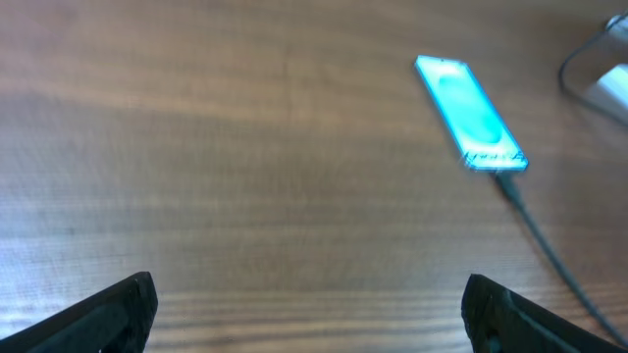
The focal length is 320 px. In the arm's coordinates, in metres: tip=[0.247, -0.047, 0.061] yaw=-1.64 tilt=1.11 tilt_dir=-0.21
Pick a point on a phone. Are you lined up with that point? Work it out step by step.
Phone: pixel (489, 148)
Spot straight below the gripper: (269, 335)
Error right in the picture ≈ 0.178 m
Error up in the picture ≈ 0.157 m
Picture right, in the arm's axes = (cos(yaw), sin(yaw)) = (cos(-1.64), sin(-1.64)) = (-0.069, -0.998)
Picture up, in the arm's axes = (-sin(yaw), cos(yaw)) = (0.998, -0.069)
Move = error right * picture right + error up * picture up = 0.178 * (-0.069, -0.998) + 0.157 * (0.998, -0.069) = (0.144, -0.188) m
Goal = tip + move = (0.247, -0.047) + (0.144, -0.188) = (0.391, -0.235) m
Distance to move = sqrt(0.144^2 + (-0.188)^2) = 0.237 m
Lined up (within 0.02 m)? 0.237 >= 0.02, so no
